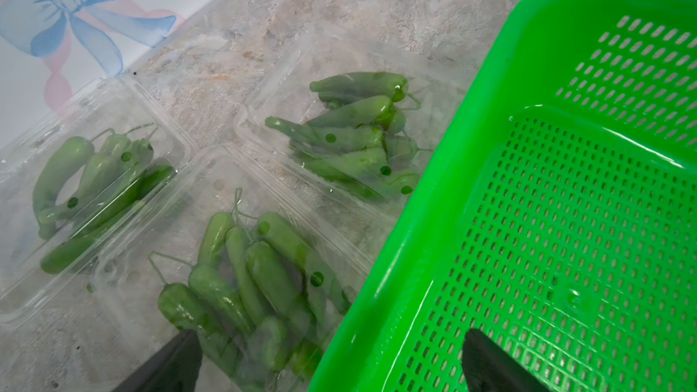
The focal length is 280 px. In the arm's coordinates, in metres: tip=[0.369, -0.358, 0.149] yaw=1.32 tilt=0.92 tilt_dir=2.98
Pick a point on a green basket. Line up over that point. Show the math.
Green basket: pixel (403, 273)
Going straight down, the gripper lands at: (340, 335)
Gap right in the image ≈ 0.032 m
Gap up in the image ≈ 0.027 m
Image right, in the arm's axes = (cos(yaw), sin(yaw)) = (cos(1.32), sin(1.32)) = (0.248, 0.969)
Image up, in the arm's axes = (-sin(yaw), cos(yaw)) = (-0.969, 0.248)
Move = gap right × image right + gap up × image up = 0.032 × (0.248, 0.969) + 0.027 × (-0.969, 0.248) = (-0.018, 0.038) m
Goal = tip + move = (0.369, -0.358) + (-0.018, 0.038) = (0.351, -0.320) m
Distance to move = √((-0.018)² + 0.038²) = 0.042 m
Lined up to begin with (within 0.02 m)? 0.042 ≥ 0.02, so no
